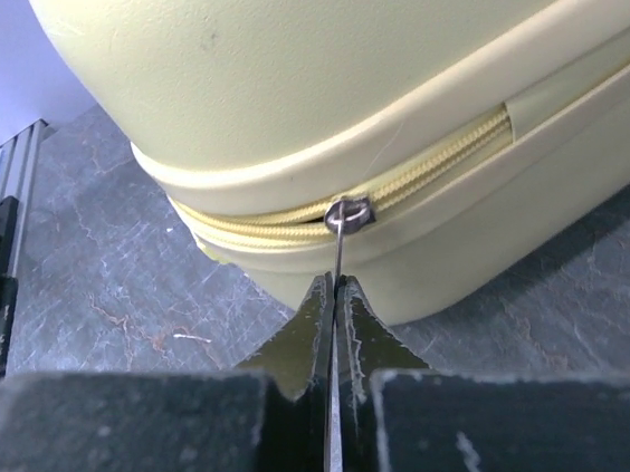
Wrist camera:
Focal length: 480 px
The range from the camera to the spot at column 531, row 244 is 0.20 m.
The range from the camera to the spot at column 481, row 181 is 0.14 m.
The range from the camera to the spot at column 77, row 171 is 0.56 m.
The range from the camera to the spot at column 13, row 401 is 0.03 m.
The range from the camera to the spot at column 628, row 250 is 0.21 m.
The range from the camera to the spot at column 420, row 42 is 0.11 m.
